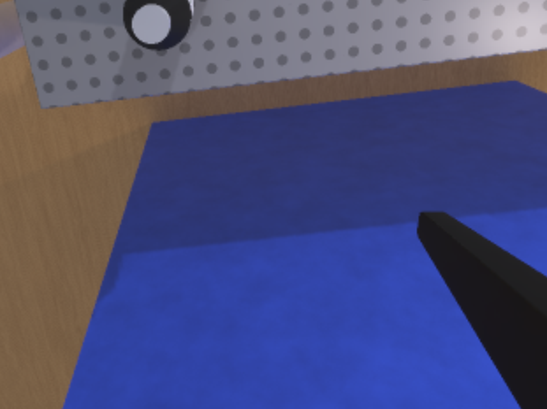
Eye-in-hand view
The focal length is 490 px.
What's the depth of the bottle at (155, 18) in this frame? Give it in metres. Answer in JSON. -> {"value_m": 0.362}
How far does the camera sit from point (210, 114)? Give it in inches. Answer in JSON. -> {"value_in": 59.3}
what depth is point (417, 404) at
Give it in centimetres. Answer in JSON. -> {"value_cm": 59.9}
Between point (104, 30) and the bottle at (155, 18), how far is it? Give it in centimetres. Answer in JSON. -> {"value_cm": 19.3}
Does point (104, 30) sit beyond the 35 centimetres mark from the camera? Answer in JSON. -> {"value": true}
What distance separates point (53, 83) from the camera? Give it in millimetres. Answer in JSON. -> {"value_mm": 539}
